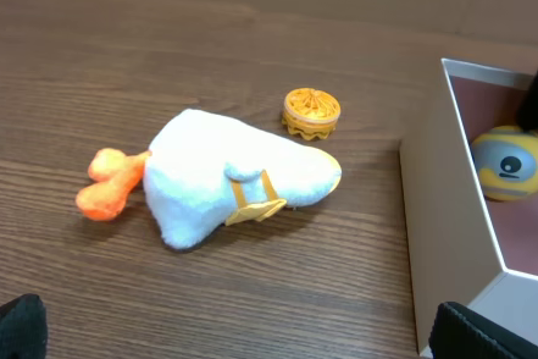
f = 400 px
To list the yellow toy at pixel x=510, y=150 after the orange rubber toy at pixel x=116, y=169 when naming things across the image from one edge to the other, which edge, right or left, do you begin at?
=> left
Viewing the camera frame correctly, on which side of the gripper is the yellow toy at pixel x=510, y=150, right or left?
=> right
